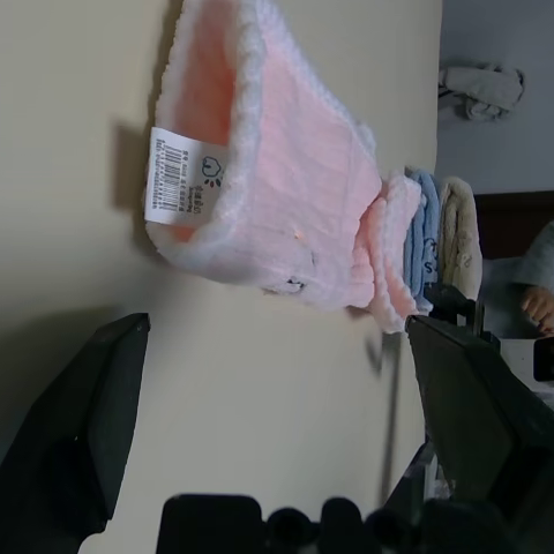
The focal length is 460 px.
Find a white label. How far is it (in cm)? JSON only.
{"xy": [185, 178], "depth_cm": 14.0}
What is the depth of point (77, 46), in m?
0.11
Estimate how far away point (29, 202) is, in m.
0.10
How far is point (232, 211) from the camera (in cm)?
13.5
